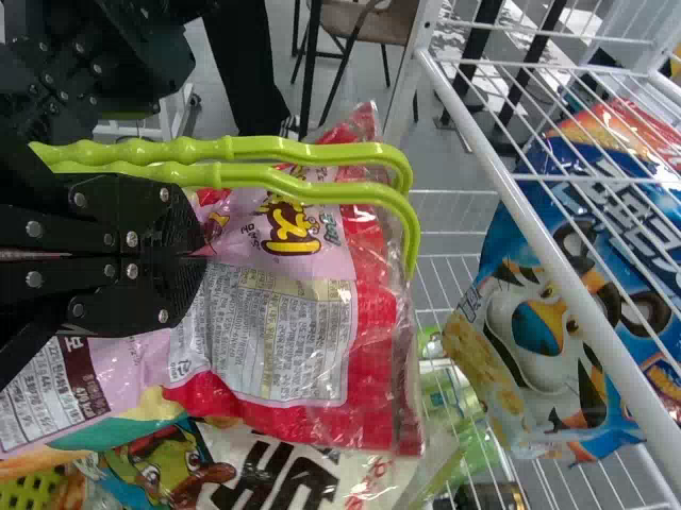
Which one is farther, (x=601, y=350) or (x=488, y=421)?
(x=488, y=421)

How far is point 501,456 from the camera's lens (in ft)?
2.139

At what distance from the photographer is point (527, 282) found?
396 mm

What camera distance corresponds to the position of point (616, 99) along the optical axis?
0.407 m

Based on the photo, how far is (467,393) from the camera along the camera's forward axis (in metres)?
0.691

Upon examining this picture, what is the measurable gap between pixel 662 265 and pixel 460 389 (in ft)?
1.459

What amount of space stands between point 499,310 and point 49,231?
0.390 m

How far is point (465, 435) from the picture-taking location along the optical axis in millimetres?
656

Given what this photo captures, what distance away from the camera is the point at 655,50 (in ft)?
1.345

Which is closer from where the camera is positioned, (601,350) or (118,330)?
(118,330)

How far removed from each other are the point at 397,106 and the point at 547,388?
0.976 feet

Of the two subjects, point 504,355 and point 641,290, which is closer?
point 641,290

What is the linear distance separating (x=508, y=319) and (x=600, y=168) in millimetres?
158

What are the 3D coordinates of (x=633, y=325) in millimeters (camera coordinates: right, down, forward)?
(219, 56, 316)

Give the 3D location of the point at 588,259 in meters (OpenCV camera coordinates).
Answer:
(0.206, 0.006, 0.352)

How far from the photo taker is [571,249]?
0.366m

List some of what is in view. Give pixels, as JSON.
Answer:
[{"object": "pink snack bag", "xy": [372, 350]}]

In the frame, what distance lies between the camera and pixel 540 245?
217mm
